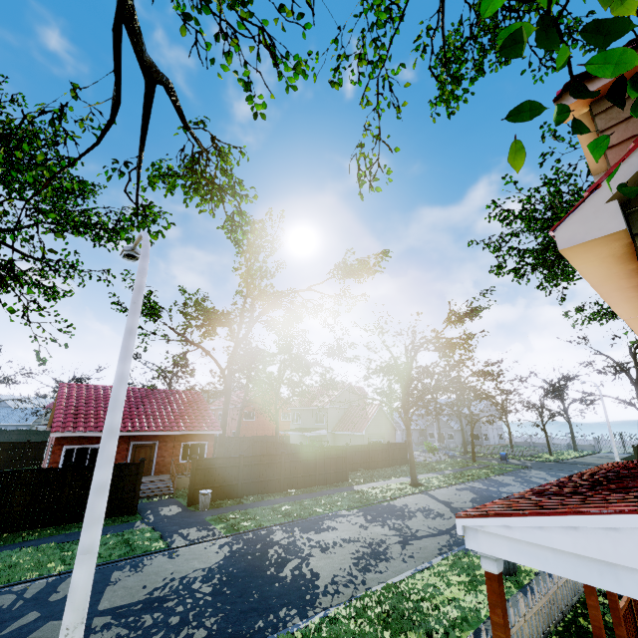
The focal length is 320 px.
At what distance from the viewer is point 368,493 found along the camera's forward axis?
2136cm

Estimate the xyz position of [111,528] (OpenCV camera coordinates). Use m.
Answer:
(-9.12, 9.20, 13.99)

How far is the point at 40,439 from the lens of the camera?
56.6 metres

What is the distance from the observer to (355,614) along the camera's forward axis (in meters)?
8.04

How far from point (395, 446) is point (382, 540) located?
22.0 metres

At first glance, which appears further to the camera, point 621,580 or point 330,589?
point 330,589

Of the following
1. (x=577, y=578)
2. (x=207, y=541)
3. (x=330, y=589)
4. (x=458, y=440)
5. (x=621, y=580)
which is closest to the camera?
(x=621, y=580)

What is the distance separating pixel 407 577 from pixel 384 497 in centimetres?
1084

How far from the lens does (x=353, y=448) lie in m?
30.2

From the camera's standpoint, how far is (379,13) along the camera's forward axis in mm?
5973

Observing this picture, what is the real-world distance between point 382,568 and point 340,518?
5809 mm

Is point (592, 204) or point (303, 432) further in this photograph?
point (303, 432)

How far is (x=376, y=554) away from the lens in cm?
1186

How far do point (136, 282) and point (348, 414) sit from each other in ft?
126

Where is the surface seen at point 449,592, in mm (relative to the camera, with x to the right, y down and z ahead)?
(3654, 7687, 8961)

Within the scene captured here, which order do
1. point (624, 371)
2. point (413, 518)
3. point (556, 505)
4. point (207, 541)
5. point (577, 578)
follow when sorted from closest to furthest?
point (577, 578) → point (556, 505) → point (207, 541) → point (413, 518) → point (624, 371)

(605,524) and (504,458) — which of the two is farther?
(504,458)

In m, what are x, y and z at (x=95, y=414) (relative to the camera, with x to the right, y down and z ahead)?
(-15.23, 6.48, 21.70)

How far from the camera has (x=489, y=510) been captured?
11.7 ft

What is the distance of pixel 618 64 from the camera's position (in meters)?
1.36

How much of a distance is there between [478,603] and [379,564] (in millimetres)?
3437

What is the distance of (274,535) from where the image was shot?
1371 centimetres

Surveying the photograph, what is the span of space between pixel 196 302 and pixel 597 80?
121ft
